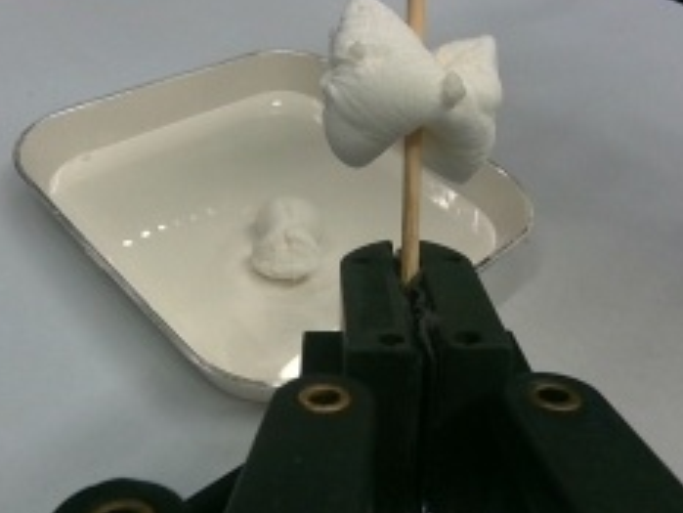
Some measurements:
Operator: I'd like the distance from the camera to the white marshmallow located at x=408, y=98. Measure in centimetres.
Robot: 10.1 centimetres
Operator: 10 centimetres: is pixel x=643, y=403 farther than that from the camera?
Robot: yes
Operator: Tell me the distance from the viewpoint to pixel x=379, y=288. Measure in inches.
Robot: 3.7 inches
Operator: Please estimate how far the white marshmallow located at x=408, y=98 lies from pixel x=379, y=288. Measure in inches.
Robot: 1.2 inches
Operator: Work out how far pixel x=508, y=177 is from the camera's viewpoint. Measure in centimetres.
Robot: 25.4 centimetres
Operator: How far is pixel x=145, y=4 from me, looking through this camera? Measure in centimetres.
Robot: 35.5 centimetres
